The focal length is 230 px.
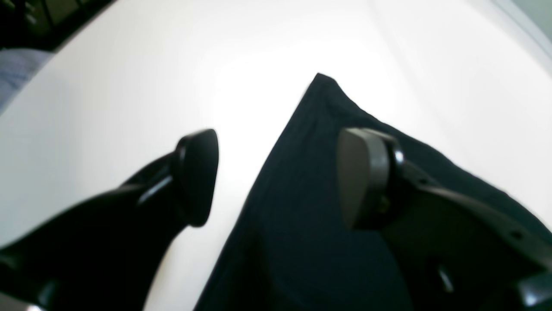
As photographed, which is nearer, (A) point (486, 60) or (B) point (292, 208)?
(B) point (292, 208)

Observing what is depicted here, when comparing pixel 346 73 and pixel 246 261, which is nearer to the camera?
pixel 246 261

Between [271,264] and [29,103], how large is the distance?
27.8cm

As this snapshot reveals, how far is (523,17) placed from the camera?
40.8 centimetres

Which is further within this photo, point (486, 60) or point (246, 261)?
point (486, 60)

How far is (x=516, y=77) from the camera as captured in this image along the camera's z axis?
0.36 meters

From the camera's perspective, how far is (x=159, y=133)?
0.770 feet

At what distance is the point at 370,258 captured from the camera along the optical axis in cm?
24.9

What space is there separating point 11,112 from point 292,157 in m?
0.27

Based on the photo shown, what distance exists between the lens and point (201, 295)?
208 millimetres

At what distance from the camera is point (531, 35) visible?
399mm

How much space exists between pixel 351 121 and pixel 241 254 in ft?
0.64

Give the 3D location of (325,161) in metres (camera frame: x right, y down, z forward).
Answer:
(0.051, 0.004, 0.269)

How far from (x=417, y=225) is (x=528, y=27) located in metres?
0.58

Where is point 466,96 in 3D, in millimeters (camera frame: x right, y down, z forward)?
(268, -88, 335)

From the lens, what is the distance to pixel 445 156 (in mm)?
300

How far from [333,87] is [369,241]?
0.19 metres

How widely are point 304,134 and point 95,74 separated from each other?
0.757 feet

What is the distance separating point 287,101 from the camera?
0.28 m

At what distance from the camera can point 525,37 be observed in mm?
393

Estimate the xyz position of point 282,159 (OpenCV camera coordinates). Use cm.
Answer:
(0.2, 0.1, 25.7)
